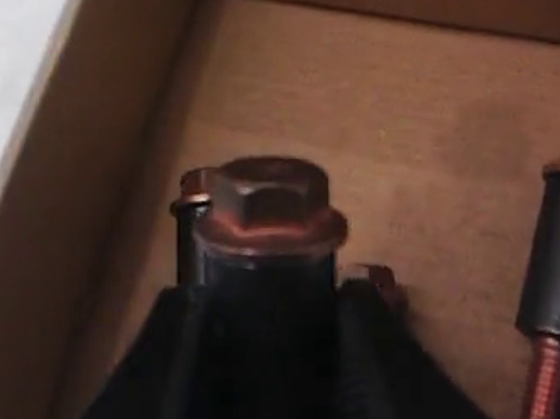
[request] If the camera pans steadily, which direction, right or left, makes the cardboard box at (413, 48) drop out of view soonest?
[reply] left
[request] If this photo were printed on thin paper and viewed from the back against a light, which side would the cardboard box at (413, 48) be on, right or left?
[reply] left
